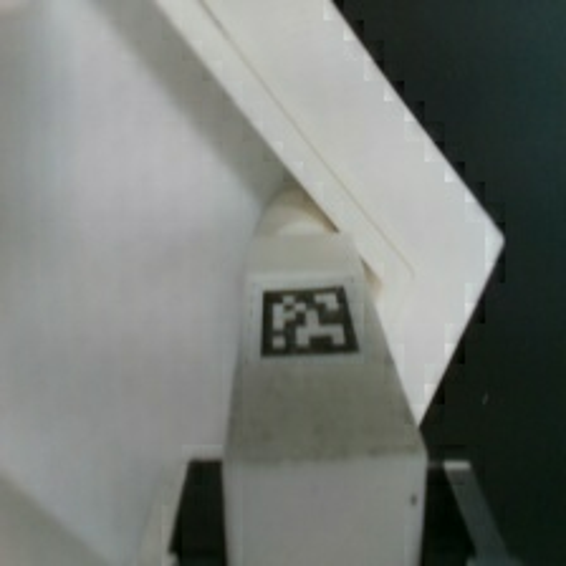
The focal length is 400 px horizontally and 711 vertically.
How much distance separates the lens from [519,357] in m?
0.164

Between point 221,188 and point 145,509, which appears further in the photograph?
point 145,509

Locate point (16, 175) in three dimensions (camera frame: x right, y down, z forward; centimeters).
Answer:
(-9.6, -2.1, 14.2)

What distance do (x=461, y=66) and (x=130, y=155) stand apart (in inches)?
4.68

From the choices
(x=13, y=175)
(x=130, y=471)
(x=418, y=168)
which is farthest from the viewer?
(x=130, y=471)

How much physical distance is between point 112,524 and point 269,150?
0.111m

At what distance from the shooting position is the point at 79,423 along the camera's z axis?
0.525 feet

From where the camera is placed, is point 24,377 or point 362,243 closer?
point 362,243

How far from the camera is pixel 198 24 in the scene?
110 mm

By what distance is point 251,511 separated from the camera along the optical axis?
0.063 metres

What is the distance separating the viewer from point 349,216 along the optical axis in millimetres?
122

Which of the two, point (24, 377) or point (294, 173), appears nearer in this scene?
point (294, 173)

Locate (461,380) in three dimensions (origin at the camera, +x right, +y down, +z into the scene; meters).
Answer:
(0.072, 0.024, 0.165)

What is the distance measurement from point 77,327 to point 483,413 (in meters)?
0.165

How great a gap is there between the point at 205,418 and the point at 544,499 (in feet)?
0.492

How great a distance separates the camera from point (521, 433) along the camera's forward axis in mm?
171

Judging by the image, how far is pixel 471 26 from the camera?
0.458ft

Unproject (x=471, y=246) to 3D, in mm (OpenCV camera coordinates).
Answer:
(57, -6, 124)

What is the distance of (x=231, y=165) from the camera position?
0.474ft

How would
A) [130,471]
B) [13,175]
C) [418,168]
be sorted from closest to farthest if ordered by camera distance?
[418,168] < [13,175] < [130,471]

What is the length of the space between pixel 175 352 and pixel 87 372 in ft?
0.113

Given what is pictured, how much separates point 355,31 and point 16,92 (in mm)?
117

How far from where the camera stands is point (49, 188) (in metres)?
0.143
